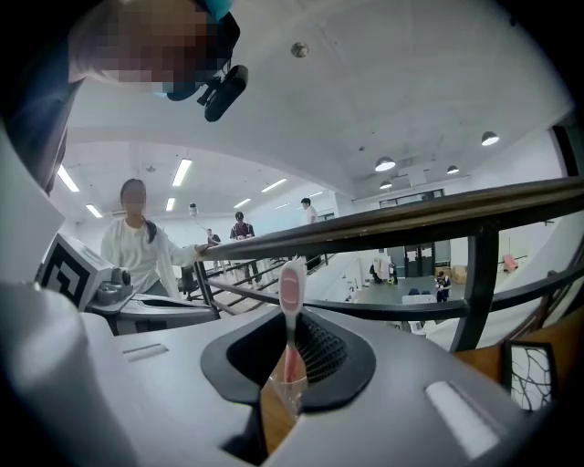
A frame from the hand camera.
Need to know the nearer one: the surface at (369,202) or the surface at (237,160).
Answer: The surface at (237,160).
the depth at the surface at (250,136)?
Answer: 1.57 m.
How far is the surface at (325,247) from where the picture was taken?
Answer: 0.31 m.
